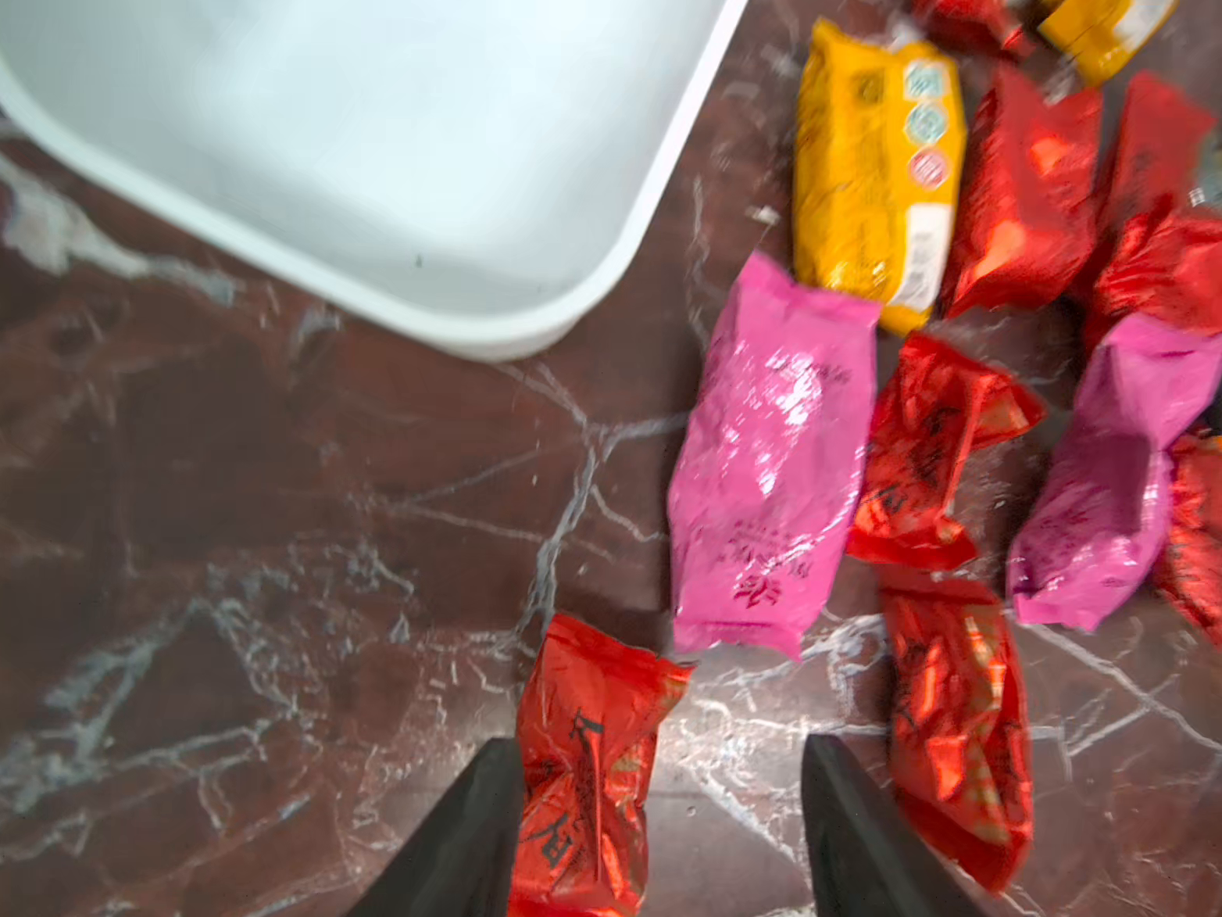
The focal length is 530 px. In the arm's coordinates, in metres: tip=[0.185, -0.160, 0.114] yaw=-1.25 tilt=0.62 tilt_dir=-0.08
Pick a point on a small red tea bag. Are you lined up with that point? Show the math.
Small red tea bag: pixel (960, 730)
Where the gripper would land, going straight down: (598, 656)
Error right in the picture: about 0.131 m
Error up in the picture: about -0.033 m
Picture right, in the arm's axes = (cos(yaw), sin(yaw)) = (cos(-1.25), sin(-1.25)) = (0.315, -0.949)
Picture up, in the arm's axes = (-sin(yaw), cos(yaw)) = (0.949, 0.315)
Move = error right * picture right + error up * picture up = 0.131 * (0.315, -0.949) + (-0.033) * (0.949, 0.315) = (0.010, -0.135) m
Goal = tip + move = (0.185, -0.160) + (0.010, -0.135) = (0.195, -0.295) m
Distance to move = sqrt(0.010^2 + (-0.135)^2) = 0.135 m
Lined up (within 0.02 m)? 0.135 >= 0.02, so no
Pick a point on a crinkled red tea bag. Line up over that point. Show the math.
Crinkled red tea bag: pixel (1023, 235)
Where the gripper would land, going straight down: (598, 656)
Error right in the picture: about 0.178 m
Error up in the picture: about 0.149 m
Picture right, in the arm's axes = (cos(yaw), sin(yaw)) = (cos(-1.25), sin(-1.25)) = (0.315, -0.949)
Picture up, in the arm's axes = (-sin(yaw), cos(yaw)) = (0.949, 0.315)
Move = error right * picture right + error up * picture up = 0.178 * (0.315, -0.949) + 0.149 * (0.949, 0.315) = (0.197, -0.122) m
Goal = tip + move = (0.185, -0.160) + (0.197, -0.122) = (0.382, -0.282) m
Distance to move = sqrt(0.197^2 + (-0.122)^2) = 0.232 m
Lined up already (within 0.02 m)? 0.232 >= 0.02, so no
